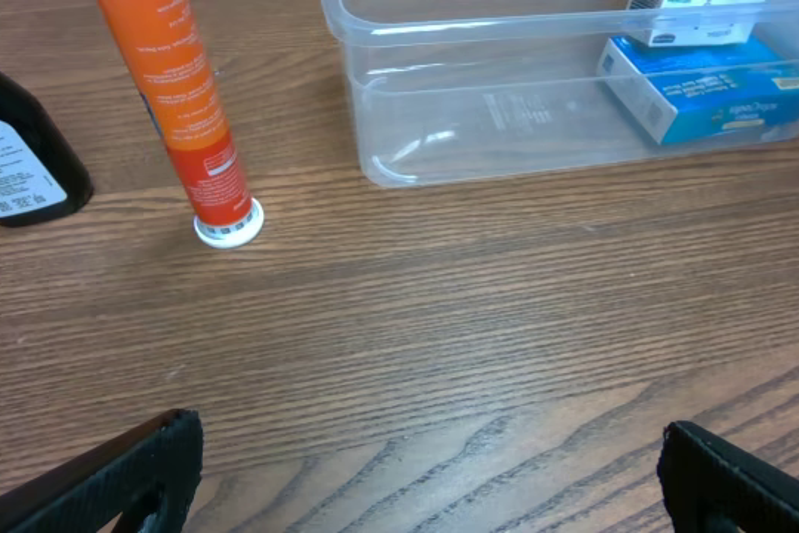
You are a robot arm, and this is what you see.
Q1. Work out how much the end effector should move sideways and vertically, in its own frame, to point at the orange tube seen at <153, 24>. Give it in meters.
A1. It's 0.089 meters to the left and 0.075 meters up.

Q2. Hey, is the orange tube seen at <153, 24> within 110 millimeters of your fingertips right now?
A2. no

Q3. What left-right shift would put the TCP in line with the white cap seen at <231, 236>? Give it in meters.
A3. Looks like 0.098 meters to the left.

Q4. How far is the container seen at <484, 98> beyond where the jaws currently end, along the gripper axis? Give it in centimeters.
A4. Estimated 16.9 centimeters.

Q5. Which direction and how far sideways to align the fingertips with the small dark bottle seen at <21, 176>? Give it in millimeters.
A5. It's 191 millimeters to the left.

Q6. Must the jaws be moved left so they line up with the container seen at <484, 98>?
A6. no

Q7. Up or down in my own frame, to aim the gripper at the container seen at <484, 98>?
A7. In the tool frame, pointing straight at the container seen at <484, 98> requires the gripper to move up.

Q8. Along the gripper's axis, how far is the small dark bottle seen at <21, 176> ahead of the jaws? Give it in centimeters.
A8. 14.8 centimeters along the approach axis.

